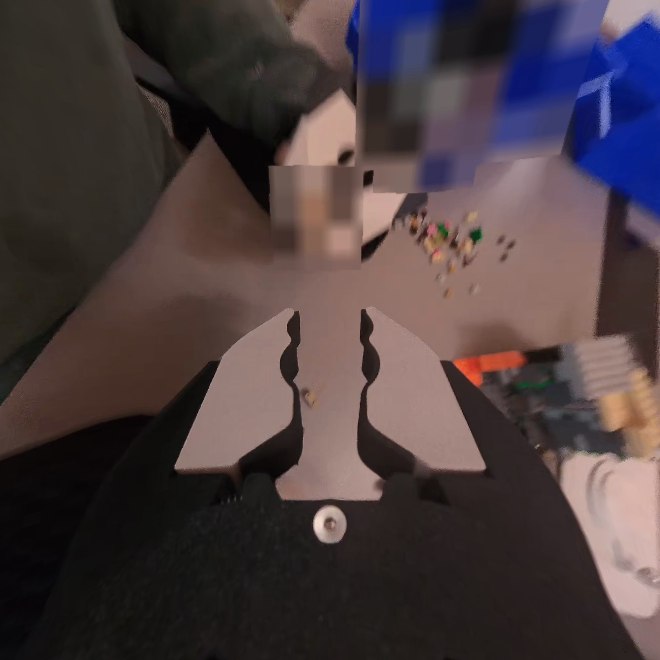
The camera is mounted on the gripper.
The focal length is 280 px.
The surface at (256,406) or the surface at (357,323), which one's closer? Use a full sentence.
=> For the surface at (357,323) versus the surface at (256,406), closer to the camera is the surface at (256,406).
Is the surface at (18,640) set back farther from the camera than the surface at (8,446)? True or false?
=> False
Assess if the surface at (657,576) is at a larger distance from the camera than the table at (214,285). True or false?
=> True
